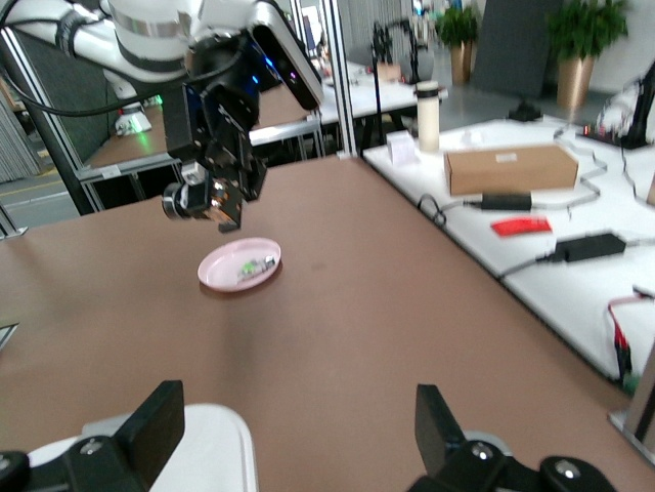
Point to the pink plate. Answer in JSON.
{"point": [239, 264]}
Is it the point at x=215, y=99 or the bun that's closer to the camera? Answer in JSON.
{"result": null}
